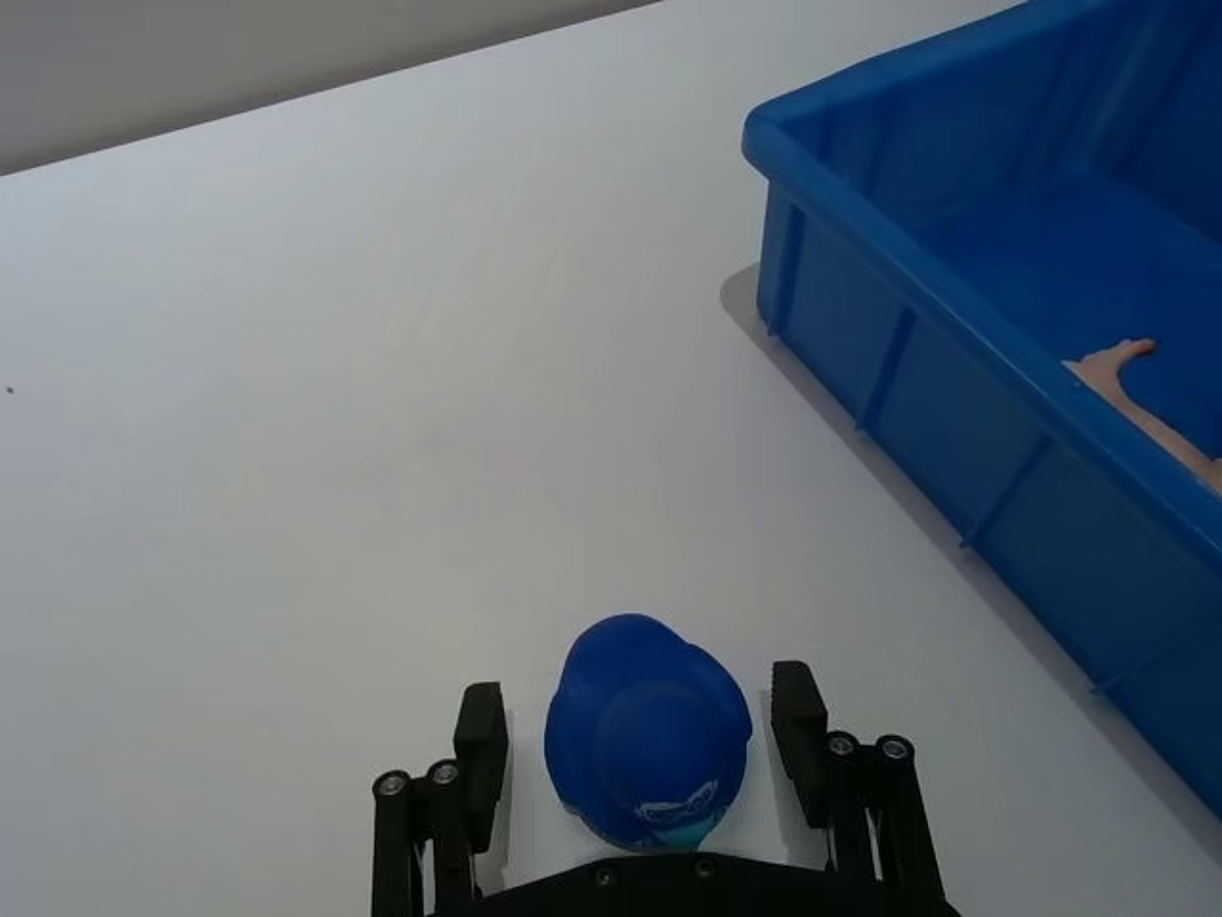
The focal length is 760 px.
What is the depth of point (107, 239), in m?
0.298
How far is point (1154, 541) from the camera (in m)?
0.149
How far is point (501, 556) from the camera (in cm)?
21.6
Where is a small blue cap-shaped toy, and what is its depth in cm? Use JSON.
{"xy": [644, 726], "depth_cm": 15.0}
